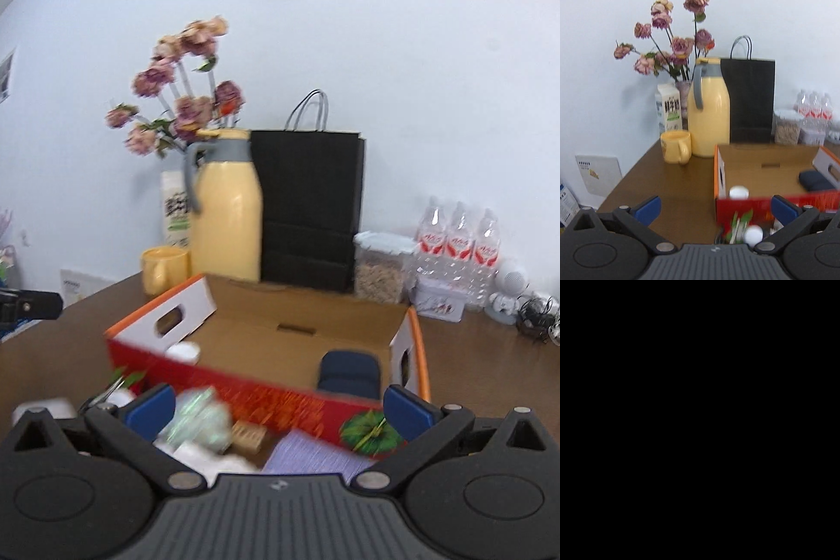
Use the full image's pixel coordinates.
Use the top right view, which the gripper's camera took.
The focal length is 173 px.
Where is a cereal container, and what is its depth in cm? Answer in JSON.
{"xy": [787, 128], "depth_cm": 62.4}
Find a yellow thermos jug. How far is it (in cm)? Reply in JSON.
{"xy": [708, 115], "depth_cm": 50.4}
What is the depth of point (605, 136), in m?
0.858
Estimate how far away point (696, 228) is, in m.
0.297
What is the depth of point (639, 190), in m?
0.397
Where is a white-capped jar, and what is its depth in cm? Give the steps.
Pixel: (739, 192)
Edge pixels: (728, 192), (749, 192)
Apparent size = 749 - 728 = 21 px
True size ~ 4.4 cm
Depth = focal length * true size / apparent size = 173 * 4.4 / 21 = 36.2 cm
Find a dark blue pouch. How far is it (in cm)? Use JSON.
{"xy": [815, 180], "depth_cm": 37.6}
